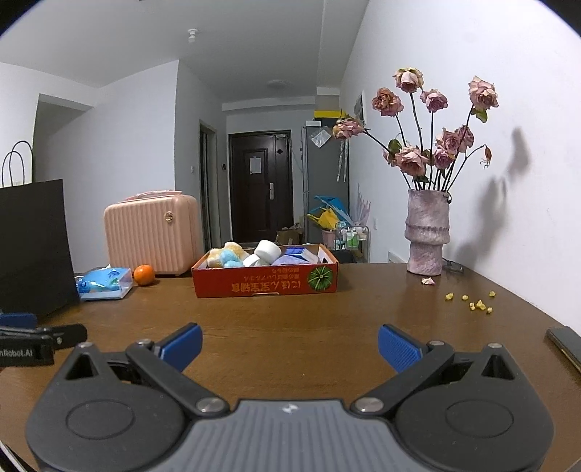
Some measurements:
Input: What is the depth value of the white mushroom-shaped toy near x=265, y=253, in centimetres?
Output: 64.0 centimetres
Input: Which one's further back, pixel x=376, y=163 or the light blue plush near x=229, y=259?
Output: pixel x=376, y=163
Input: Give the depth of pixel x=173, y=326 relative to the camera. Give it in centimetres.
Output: 45.3 centimetres
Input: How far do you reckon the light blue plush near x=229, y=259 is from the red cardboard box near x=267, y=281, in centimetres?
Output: 9.9 centimetres
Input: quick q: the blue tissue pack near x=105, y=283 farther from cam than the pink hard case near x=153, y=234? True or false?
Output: false
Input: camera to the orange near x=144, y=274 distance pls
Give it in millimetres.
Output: 661 millimetres
